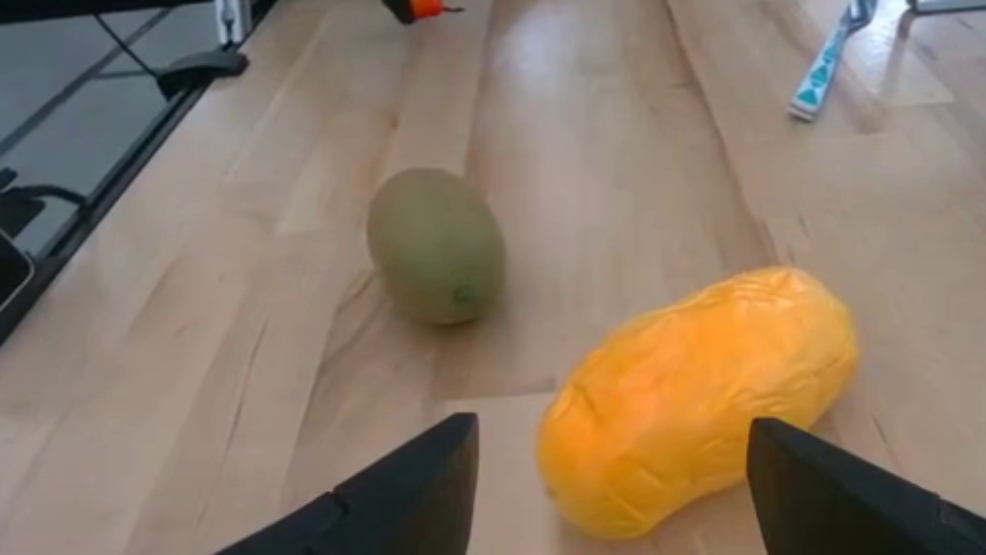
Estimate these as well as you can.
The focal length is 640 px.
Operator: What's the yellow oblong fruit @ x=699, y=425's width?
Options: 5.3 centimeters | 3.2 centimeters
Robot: 5.3 centimeters
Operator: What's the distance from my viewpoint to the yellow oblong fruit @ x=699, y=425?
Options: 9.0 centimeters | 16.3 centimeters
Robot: 16.3 centimeters
